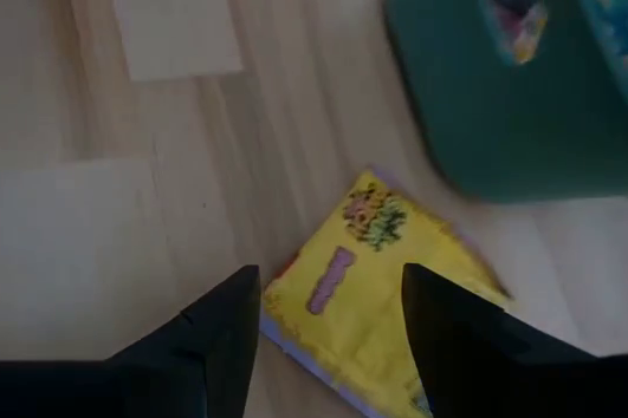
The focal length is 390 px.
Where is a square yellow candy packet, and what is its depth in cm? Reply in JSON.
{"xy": [331, 300], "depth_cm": 13.1}
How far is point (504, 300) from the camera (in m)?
0.146
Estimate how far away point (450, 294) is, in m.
0.083
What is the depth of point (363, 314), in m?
0.131
